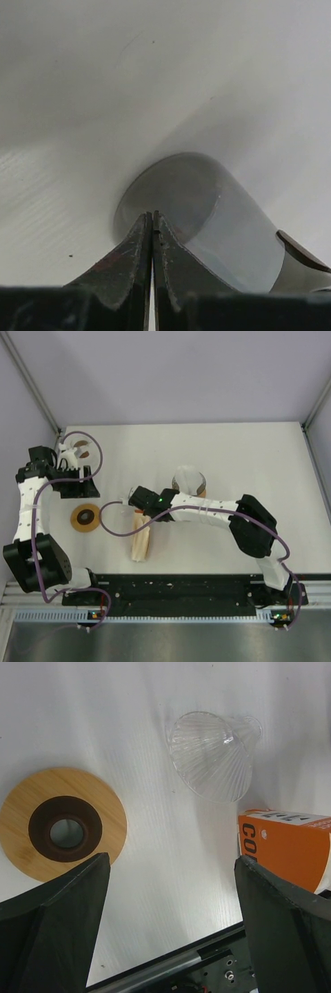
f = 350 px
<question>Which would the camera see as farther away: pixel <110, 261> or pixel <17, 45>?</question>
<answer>pixel <17, 45></answer>
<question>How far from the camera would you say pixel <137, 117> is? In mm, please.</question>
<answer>193</answer>
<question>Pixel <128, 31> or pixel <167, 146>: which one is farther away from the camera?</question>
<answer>pixel <167, 146></answer>
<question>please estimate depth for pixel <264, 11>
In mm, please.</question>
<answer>206</answer>
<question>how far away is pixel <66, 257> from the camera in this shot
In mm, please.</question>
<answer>211</answer>
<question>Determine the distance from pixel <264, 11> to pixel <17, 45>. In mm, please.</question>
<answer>140</answer>
